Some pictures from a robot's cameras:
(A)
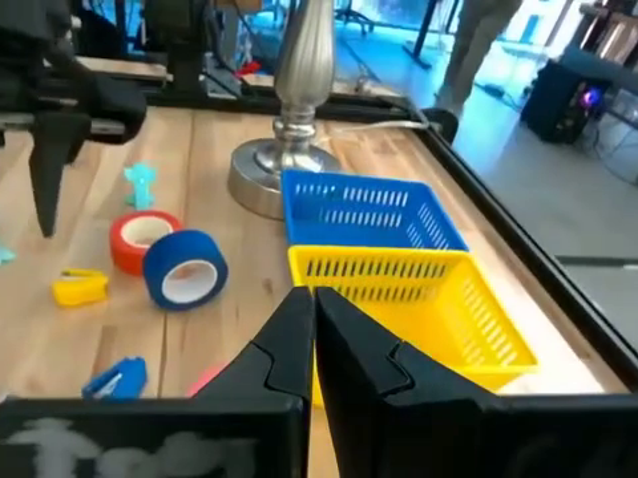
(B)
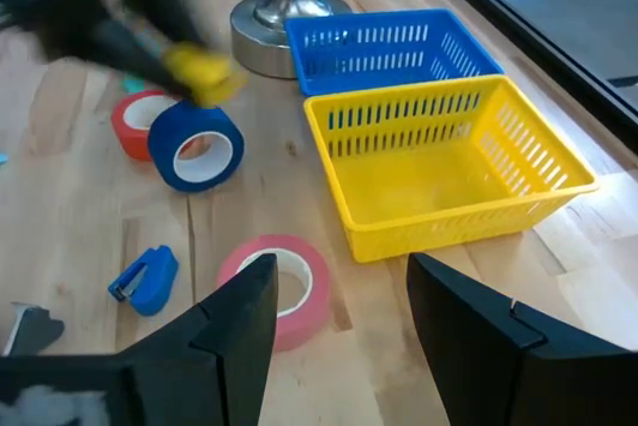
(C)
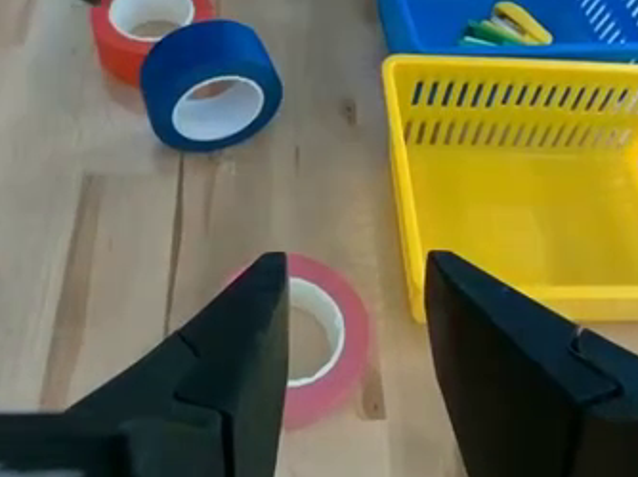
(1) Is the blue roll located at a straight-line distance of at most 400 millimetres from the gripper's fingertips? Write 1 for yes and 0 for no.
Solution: 1
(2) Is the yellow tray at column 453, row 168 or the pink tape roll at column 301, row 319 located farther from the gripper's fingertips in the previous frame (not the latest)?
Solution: The yellow tray.
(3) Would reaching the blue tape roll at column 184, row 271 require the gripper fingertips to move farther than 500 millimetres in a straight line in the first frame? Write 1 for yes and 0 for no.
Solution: 0
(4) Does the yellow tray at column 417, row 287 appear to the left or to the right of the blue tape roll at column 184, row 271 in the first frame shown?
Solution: Right.
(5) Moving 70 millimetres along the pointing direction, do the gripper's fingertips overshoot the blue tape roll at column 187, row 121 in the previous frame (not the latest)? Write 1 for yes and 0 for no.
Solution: 0
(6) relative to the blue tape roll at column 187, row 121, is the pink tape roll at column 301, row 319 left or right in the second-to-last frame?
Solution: Right.
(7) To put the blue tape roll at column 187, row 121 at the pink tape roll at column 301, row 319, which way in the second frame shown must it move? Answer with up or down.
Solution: Down.
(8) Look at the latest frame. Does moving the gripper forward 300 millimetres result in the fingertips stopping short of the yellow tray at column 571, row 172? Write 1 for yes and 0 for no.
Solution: 0
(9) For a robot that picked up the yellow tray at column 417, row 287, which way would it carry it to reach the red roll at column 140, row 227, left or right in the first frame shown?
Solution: Left.
